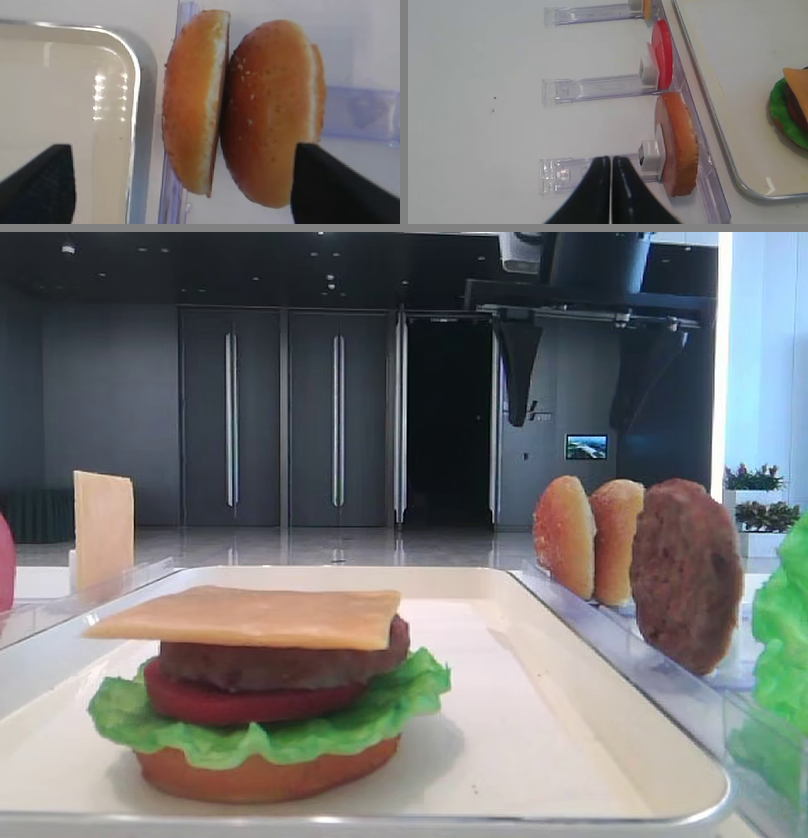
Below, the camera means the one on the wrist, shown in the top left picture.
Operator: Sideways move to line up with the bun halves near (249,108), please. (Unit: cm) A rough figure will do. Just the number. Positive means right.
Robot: 3
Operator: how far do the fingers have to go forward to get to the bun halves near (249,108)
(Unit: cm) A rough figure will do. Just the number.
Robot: 5
